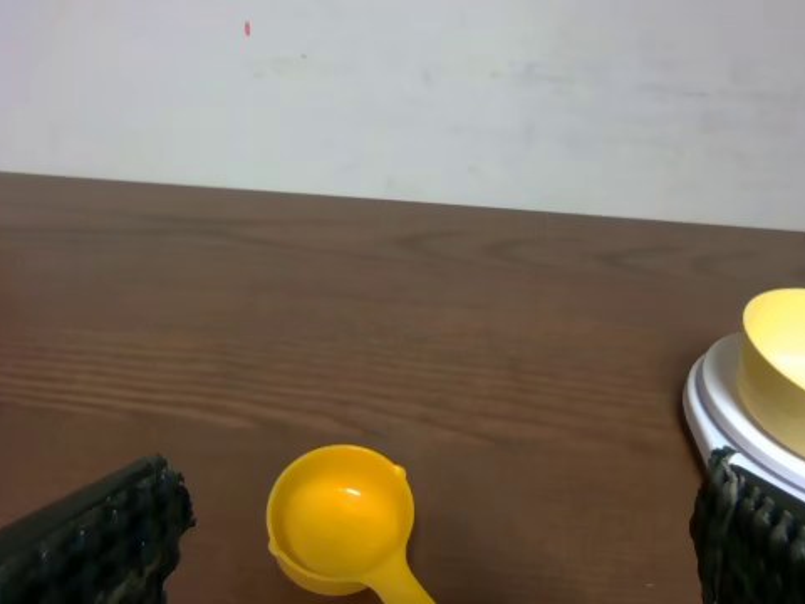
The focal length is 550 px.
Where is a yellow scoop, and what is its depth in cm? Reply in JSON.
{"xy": [342, 505], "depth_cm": 26.5}
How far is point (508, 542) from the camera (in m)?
0.266
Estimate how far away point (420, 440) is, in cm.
31.6
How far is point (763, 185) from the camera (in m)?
0.592
